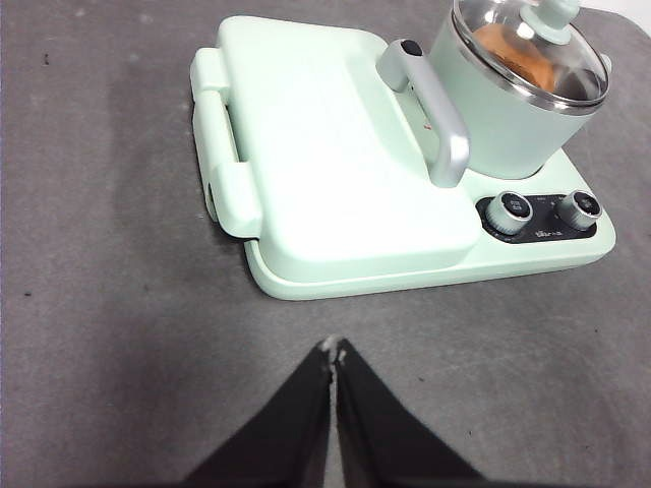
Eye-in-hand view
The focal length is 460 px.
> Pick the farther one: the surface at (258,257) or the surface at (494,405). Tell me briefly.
the surface at (494,405)
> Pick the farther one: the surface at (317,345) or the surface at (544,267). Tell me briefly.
the surface at (544,267)
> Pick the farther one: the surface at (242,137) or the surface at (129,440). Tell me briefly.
the surface at (242,137)
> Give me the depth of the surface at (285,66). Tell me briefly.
Maybe 0.378 metres.
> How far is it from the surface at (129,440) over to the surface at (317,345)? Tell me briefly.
~0.135 metres
